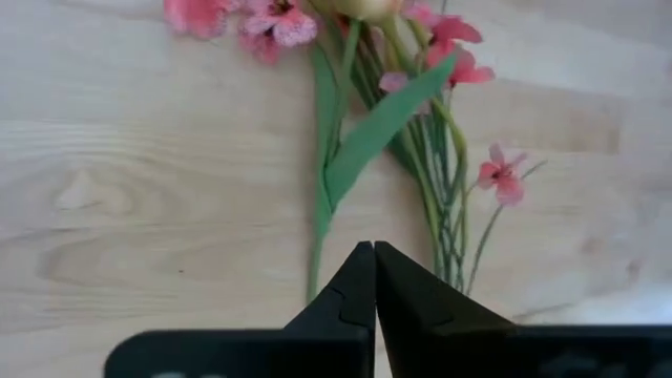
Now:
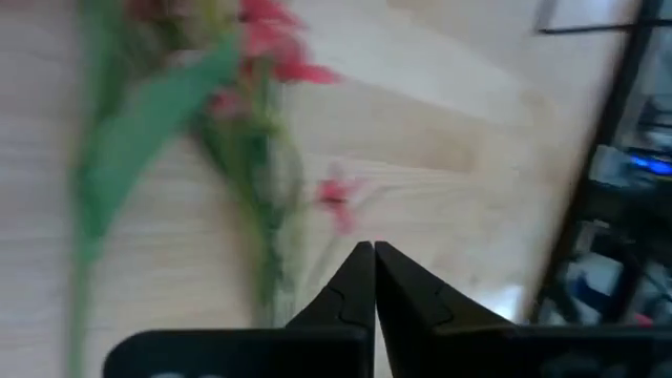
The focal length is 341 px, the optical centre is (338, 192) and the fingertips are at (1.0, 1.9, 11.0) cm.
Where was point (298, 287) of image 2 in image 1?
[463, 261]
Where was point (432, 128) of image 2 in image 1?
[580, 109]
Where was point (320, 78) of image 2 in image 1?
[479, 80]
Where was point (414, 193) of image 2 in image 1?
[567, 172]
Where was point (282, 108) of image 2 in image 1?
[451, 107]
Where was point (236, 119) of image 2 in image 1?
[417, 120]
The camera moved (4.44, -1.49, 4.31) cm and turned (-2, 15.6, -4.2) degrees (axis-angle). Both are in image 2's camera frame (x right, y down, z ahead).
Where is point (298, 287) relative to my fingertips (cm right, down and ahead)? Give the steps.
Same point in image 1: (463, 261)
Lens distortion: small
Corrected for the turn = (463, 261) rotated by (2, -15.6, 4.2) degrees = (360, 250)
Parallax in x = 360 - 298 = 62 px
Pixels from centre = 360 - 338 = 22 px
Depth = (focal length · move right - pixels from centre · move ahead) / parallax = (341 · 4.44 - 22 · 4.31) / 62 = (1514.04 - 94.82) / 62 = 1419.22 / 62 = 22.9 cm
Right of the camera = (x - centre x) · depth / focal length = (298 - 338) · 22.9 / 341 = -2.7 cm
Down from the camera = (y - centre y) · depth / focal length = (287 - 192) · 22.9 / 341 = 6.4 cm
Offset = (right, down, depth) - fingertips = (-2.7, 6.4, 22.9) - (1.0, 1.9, 11.0) = (-3.7, 4.5, 11.9) cm
Between the fingers? no
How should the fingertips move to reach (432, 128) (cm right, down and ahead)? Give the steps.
Same point in image 1: (580, 109)
Lens distortion: small, but there's too little parallax to triangulate reliably
Depth by eye ≈ 26.4 cm
Right of the camera = (x - centre x) · depth / focal length = (432 - 338) · 26.4 / 341 = 7.3 cm
Down from the camera = (y - centre y) · depth / focal length = (128 - 192) · 26.4 / 341 = -5.0 cm
Offset = (right, down, depth) - fingertips = (7.3, -5.0, 26.4) - (1.0, 1.9, 11.0) = (6.3, -6.9, 15.4) cm
Between the fingers? no
